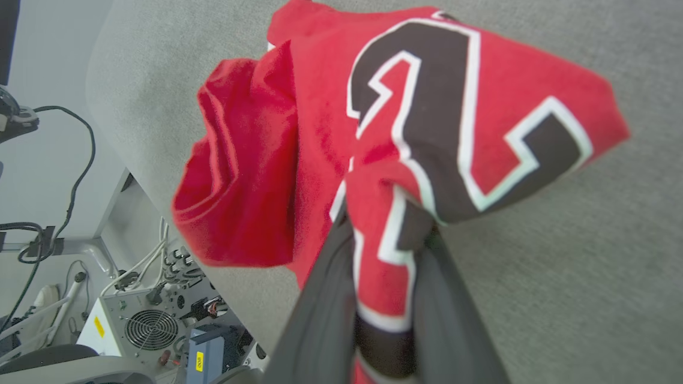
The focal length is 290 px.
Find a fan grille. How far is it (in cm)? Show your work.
Position in the image: (151, 330)
Edge pixels: (151, 309), (151, 350)
Size in the image = 350 - 309 = 41 px
Real size: about 8.0 cm
Distance from the camera = focal length * real size / size in the image = 290 * 8.0 / 41 = 56.6 cm
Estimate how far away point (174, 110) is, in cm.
29.5
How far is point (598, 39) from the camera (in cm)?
13.4
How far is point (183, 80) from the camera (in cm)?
29.3
